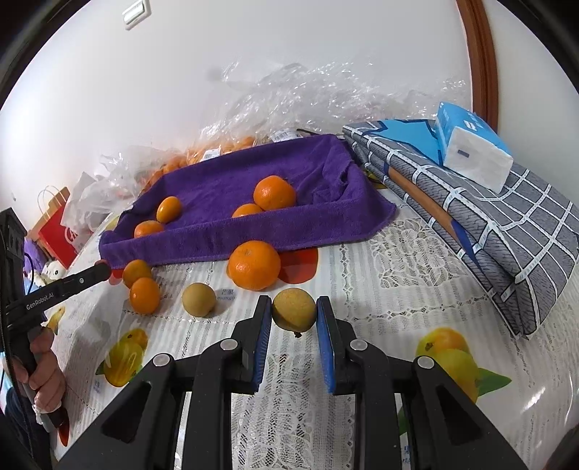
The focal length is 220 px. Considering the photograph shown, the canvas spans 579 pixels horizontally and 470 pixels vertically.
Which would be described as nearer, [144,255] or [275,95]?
[144,255]

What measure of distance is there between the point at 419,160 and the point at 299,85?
0.326 metres

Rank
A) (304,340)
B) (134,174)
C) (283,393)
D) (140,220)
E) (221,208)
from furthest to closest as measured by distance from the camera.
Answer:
(134,174) → (140,220) → (221,208) → (304,340) → (283,393)

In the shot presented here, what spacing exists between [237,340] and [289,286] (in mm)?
95

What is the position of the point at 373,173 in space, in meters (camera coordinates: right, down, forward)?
(0.100, -0.091, 0.256)

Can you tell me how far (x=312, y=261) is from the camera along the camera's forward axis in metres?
0.184

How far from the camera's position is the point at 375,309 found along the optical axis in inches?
5.53

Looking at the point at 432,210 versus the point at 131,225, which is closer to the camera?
the point at 432,210

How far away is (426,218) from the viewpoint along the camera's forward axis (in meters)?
0.180

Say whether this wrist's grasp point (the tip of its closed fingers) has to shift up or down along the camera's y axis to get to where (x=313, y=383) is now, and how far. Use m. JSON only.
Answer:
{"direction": "down", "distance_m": 0.044}

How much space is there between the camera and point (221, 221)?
0.189 meters

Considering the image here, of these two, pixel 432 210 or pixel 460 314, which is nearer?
pixel 460 314

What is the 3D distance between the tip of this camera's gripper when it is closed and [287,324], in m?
0.024

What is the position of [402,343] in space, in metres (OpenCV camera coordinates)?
(0.068, 0.061, 0.117)

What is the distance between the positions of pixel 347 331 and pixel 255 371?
0.040 metres

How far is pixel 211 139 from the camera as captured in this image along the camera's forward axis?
0.434m

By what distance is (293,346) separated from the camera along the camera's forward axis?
134 millimetres

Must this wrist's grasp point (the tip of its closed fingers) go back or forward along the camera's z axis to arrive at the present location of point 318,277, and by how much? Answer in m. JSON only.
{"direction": "forward", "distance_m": 0.042}

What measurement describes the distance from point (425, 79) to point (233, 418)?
0.631 metres

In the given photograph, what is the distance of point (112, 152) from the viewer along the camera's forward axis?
1.613ft

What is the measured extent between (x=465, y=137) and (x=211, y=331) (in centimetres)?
30.5

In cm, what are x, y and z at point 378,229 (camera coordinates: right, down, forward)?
(7.6, -1.5, 19.0)

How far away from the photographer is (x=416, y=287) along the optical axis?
0.143 meters

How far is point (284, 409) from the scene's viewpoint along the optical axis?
102 millimetres

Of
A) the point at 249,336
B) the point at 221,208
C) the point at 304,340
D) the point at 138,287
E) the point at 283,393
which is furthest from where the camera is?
the point at 221,208

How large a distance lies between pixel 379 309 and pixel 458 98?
0.528 meters

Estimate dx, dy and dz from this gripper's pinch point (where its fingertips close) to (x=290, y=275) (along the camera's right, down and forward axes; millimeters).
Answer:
(-4, -13, 49)
